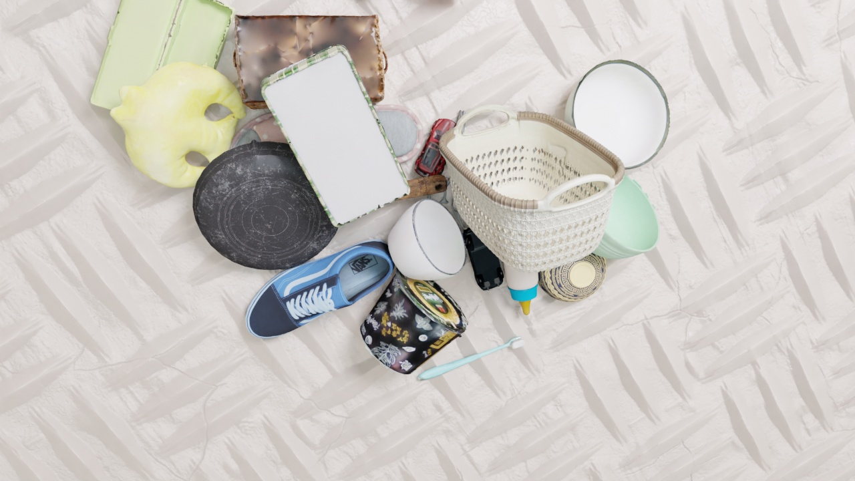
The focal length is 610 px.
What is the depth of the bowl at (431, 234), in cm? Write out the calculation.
Edges: (426, 198), (426, 280)
Actual size parallel to the image plane ≈ 11.5 cm
Size in the image = 280 - 198 = 82 px
Distance from the camera = focal length · actual size / size in the image = 610 · 11.5 / 82 = 85.5 cm
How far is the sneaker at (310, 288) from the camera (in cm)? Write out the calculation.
Edges: (245, 320), (390, 257)
Actual size parallel to the image plane ≈ 22.6 cm
Size in the image = √((390 - 245)² + (320 - 257)²) = 158 px
Distance from the camera = focal length · actual size / size in the image = 610 · 22.6 / 158 = 87.3 cm
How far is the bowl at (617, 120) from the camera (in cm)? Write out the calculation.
Edges: (579, 80), (663, 145)
Actual size parallel to the image plane ≈ 15.2 cm
Size in the image = √((663 - 579)² + (145 - 80)²) = 106 px
Distance from the camera = focal length · actual size / size in the image = 610 · 15.2 / 106 = 87.5 cm
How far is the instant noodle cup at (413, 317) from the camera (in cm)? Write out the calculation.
Edges: (374, 357), (443, 288)
Actual size parallel to the image plane ≈ 14.1 cm
Size in the image = √((443 - 374)² + (357 - 288)²) = 98 px
Distance from the camera = focal length · actual size / size in the image = 610 · 14.1 / 98 = 87.8 cm
